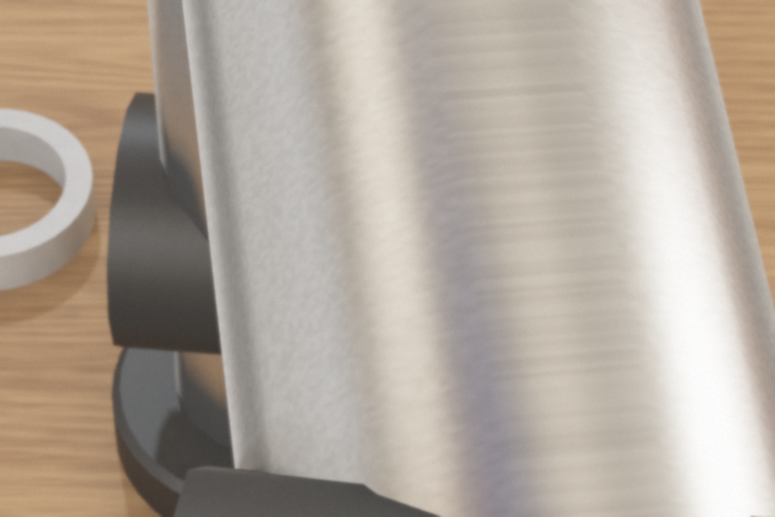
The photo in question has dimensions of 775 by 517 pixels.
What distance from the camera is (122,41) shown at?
1.219 m

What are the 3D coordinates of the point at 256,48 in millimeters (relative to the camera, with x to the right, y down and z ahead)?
(-19, -31, 337)

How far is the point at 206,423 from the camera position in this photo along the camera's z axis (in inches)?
39.15

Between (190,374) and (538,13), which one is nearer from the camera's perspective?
(538,13)

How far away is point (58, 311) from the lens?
42.95 inches

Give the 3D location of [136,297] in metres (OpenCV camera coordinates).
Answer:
(-0.100, 0.016, 0.907)

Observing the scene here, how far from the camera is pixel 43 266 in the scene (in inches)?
43.30

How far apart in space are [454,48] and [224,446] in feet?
2.265

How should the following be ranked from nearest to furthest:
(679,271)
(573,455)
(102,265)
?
(573,455), (679,271), (102,265)

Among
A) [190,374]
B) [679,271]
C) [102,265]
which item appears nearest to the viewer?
[679,271]

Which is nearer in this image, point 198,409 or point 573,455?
point 573,455

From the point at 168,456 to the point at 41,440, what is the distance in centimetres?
7.9

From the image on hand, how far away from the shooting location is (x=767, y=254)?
1130mm

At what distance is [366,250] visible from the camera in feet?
1.018

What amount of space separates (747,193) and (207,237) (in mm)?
367

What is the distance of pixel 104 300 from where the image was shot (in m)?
1.096

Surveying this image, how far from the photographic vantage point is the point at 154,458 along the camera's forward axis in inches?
39.00

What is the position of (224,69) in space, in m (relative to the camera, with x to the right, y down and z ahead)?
(-0.025, -0.028, 0.343)

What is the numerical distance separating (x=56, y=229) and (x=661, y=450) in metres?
0.825

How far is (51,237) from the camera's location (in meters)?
1.090

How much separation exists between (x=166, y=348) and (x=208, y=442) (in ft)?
0.259

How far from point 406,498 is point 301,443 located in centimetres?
2.1
